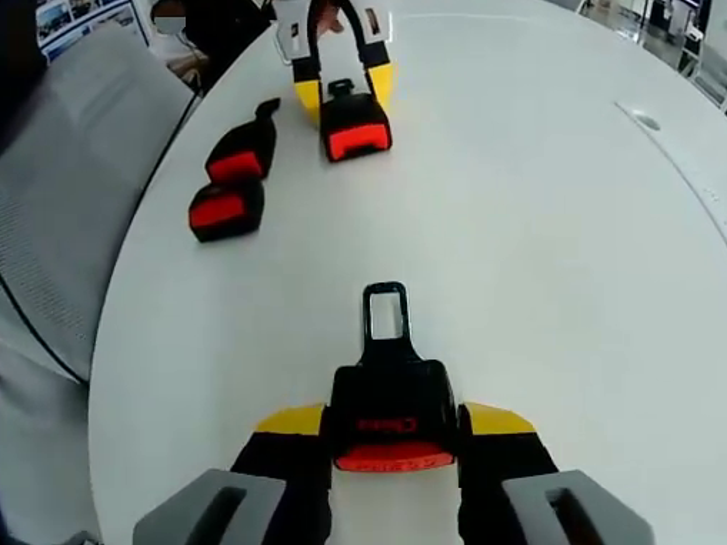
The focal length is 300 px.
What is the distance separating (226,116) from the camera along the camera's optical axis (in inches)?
13.14

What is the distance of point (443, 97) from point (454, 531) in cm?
35.8

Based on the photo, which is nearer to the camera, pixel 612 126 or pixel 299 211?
pixel 299 211

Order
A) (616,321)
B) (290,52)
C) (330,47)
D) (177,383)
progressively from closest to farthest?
(616,321) → (177,383) → (290,52) → (330,47)

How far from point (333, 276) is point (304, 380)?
0.203 ft

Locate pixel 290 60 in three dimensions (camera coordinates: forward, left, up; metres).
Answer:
(0.208, 0.065, 0.181)

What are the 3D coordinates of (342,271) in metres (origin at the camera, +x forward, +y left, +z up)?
(0.176, 0.012, 0.000)

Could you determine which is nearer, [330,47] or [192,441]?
[192,441]

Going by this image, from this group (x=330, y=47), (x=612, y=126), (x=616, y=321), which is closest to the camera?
(x=616, y=321)

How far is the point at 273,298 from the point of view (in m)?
0.173

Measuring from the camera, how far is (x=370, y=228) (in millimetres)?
190

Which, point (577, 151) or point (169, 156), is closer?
point (577, 151)

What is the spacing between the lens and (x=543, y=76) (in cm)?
30.9

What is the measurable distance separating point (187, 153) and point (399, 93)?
0.255 meters

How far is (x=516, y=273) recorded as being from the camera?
159 mm

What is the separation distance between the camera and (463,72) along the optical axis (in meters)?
0.316

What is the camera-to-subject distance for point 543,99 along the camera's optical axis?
0.880ft

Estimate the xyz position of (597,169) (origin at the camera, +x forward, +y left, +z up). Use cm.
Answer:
(19.8, -20.6, 9.5)

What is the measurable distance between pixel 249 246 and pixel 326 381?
0.109m

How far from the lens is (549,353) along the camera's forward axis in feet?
0.431

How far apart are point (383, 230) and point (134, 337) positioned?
0.647 feet

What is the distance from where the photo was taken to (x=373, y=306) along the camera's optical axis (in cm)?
16.0

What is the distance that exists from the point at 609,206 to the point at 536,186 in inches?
2.62
